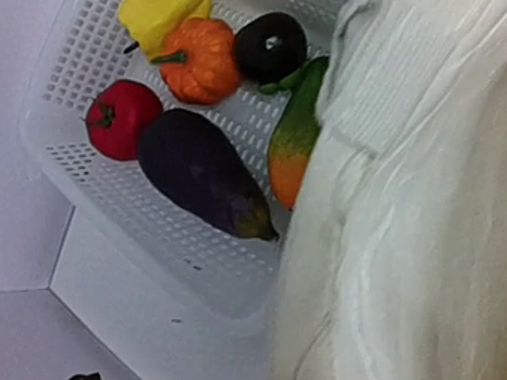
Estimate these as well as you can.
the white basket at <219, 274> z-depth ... 38.7 cm
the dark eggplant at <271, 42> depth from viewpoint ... 40.3 cm
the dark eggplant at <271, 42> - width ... 6.0 cm
